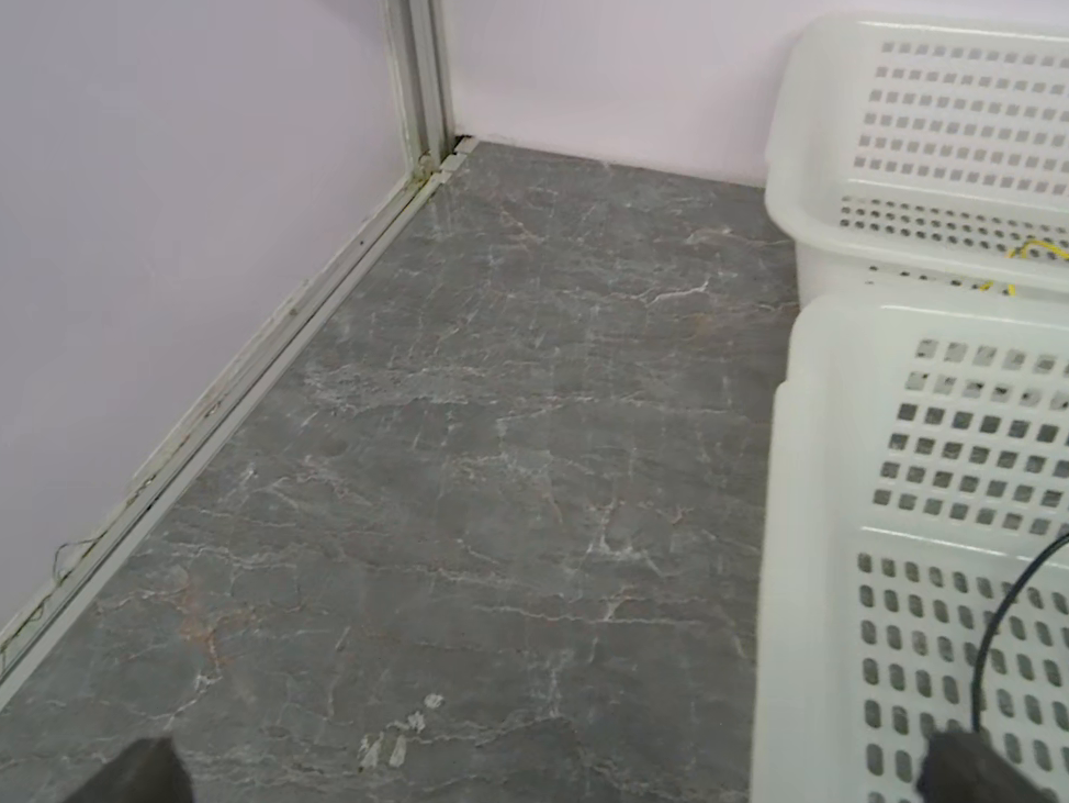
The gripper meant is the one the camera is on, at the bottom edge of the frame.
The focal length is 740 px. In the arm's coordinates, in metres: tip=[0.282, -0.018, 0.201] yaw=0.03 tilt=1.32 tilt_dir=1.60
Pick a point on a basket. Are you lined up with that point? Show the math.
Basket: pixel (974, 420)
Where the gripper would land, going straight down: below the image
Error right in the image ≈ 0.178 m
Error up in the image ≈ 0.172 m
Image right, in the arm's axes = (cos(yaw), sin(yaw)) = (cos(0.03), sin(0.03)) = (1.000, 0.030)
Image up, in the arm's axes = (-sin(yaw), cos(yaw)) = (-0.030, 1.000)
Move = error right * image right + error up * image up = 0.178 * (1.000, 0.030) + 0.172 * (-0.030, 1.000) = (0.173, 0.177) m
New position = tip + move = (0.282, -0.018) + (0.173, 0.177) = (0.455, 0.159) m
Length of the move = sqrt(0.173^2 + 0.177^2) = 0.248 m
Lined up (within 0.02 m)? 0.248 >= 0.02, so no
